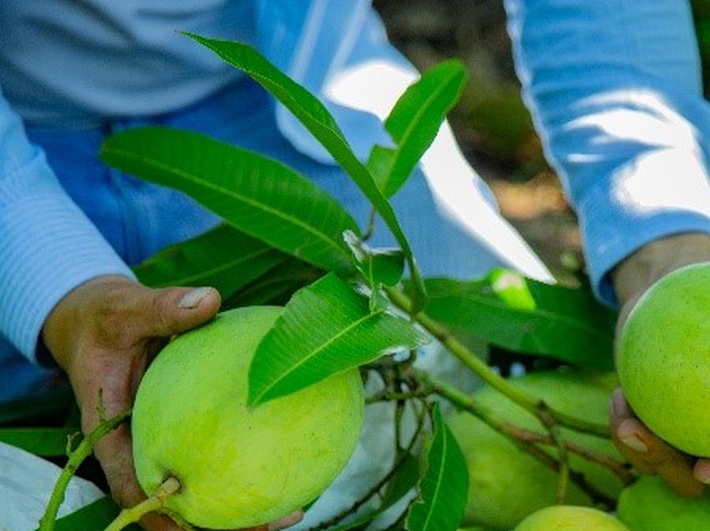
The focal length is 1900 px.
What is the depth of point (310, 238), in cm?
85.6
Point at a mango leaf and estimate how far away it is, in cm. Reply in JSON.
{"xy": [321, 131], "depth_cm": 77.7}
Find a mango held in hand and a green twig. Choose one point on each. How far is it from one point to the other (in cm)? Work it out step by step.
Mango held in hand: pixel (235, 432), depth ≈ 72.1 cm
Green twig: pixel (491, 374), depth ≈ 92.8 cm
Gap in the image plane ≈ 9.7 cm
Depth gap = 92.8 − 72.1 = 20.7 cm
Distance = √(gap in the image plane² + depth gap²) = √(9.7² + 20.7²) = 22.9 cm
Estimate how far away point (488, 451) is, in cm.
95.2
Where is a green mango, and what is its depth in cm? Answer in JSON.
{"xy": [521, 471], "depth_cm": 94.9}
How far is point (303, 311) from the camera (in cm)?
73.8
